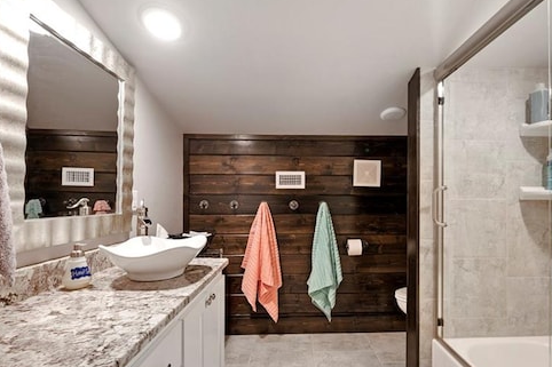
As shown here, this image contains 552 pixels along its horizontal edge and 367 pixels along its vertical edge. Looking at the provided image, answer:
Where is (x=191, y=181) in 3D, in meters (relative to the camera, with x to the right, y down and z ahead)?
(-0.75, -0.01, 2.76)

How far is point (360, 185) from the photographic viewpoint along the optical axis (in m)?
2.62

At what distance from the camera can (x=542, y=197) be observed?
1.47 meters

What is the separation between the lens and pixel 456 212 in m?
1.67

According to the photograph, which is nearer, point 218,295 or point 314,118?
point 218,295

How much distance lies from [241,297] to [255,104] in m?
1.68

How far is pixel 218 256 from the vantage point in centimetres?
236

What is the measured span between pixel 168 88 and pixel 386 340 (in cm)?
262

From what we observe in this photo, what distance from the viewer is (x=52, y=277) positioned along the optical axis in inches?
46.3

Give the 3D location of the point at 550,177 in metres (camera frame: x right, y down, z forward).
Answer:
(1.45, -0.03, 1.40)

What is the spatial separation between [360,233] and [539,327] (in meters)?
1.39

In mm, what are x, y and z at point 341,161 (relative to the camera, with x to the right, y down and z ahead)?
(621, -196, 2670)

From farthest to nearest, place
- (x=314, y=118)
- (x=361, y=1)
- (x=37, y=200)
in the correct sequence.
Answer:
1. (x=314, y=118)
2. (x=361, y=1)
3. (x=37, y=200)

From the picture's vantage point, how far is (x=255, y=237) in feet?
8.35

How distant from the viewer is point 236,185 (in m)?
2.72

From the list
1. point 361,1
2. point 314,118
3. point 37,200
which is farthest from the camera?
point 314,118

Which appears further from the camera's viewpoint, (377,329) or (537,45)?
(377,329)

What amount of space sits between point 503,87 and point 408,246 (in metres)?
1.09

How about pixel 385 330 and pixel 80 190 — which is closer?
pixel 80 190

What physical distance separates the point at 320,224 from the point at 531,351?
1.62m

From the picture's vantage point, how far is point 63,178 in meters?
1.28

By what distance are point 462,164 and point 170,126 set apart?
2.11 m

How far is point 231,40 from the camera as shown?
1663 millimetres
